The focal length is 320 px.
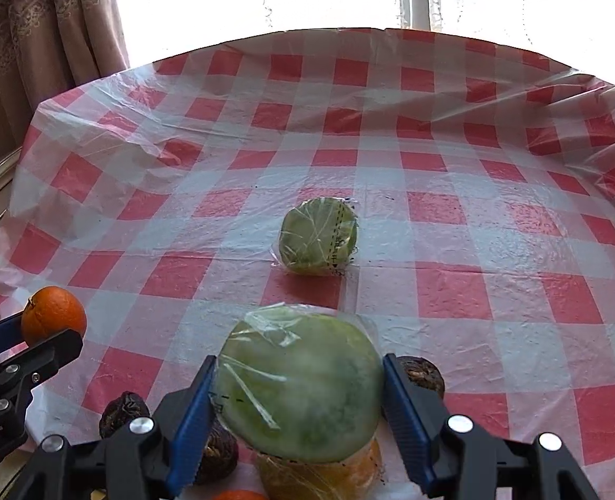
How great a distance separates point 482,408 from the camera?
152mm

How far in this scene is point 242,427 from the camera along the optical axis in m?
0.093

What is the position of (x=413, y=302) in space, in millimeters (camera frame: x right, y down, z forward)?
(75, 36, 220)

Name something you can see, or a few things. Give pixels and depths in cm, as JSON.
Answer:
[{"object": "wrapped yellow-orange fruit", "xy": [320, 483], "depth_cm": 11.2}, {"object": "plastic-wrapped green fruit", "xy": [301, 391], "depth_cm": 9.9}]

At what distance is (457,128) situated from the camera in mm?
458

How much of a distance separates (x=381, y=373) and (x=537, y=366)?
0.143m

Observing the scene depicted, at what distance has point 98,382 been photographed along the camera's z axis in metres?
0.188

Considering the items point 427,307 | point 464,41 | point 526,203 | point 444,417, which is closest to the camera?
point 444,417

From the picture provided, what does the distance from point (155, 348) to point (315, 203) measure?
0.162 m

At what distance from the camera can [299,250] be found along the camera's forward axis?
0.768 ft

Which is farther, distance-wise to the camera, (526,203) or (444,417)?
(526,203)

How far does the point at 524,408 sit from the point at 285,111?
49.8 cm

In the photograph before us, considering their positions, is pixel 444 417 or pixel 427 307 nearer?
pixel 444 417

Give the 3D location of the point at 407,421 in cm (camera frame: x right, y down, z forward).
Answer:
(2.9, 4.7, 7.8)

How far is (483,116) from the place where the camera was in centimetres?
44.2

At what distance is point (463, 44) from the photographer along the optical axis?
43.9cm

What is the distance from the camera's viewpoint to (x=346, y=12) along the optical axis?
55.0 centimetres

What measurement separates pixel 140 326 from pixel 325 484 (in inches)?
7.34
